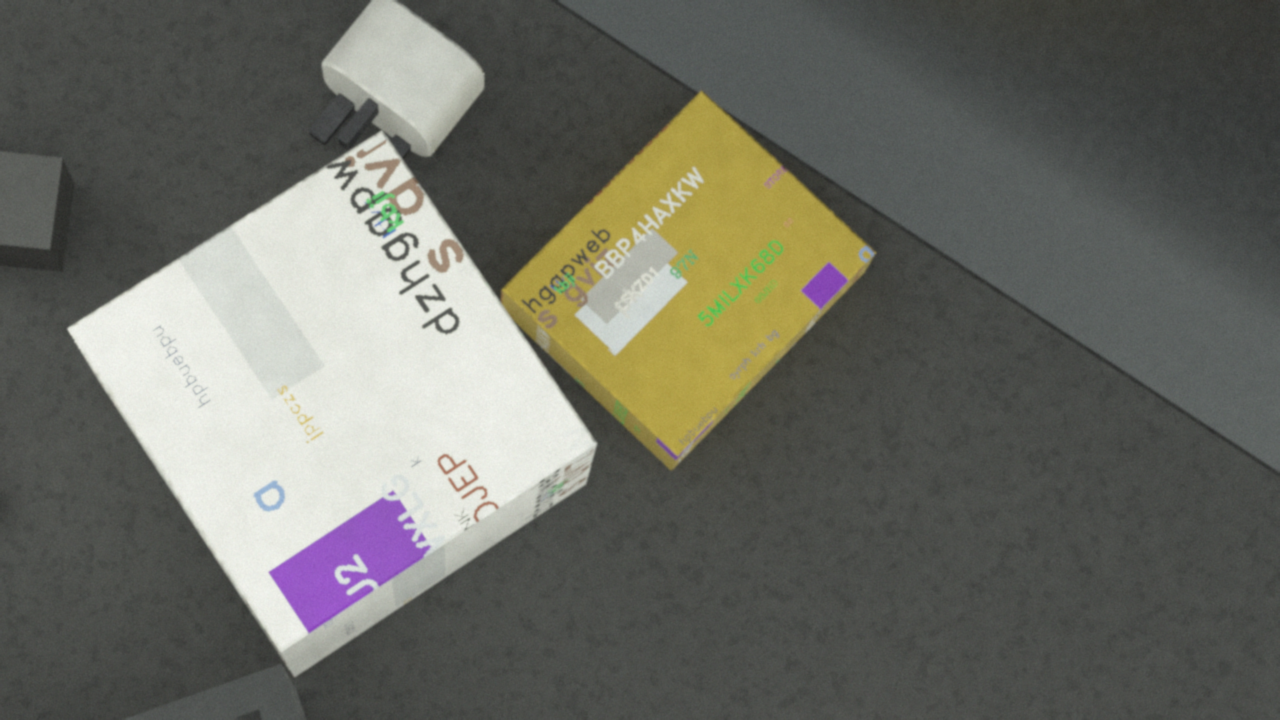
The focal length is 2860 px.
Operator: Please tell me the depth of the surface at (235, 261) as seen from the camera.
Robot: 0.815 m.
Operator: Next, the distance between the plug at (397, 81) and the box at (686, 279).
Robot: The distance is about 0.106 m.
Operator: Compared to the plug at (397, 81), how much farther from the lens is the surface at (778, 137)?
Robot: by 0.159 m
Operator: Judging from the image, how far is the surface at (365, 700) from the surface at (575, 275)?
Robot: My estimate is 0.143 m.
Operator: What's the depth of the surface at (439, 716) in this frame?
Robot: That's 0.863 m.
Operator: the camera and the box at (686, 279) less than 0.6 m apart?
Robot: Nope
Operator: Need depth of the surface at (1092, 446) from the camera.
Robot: I'd say 0.893 m.
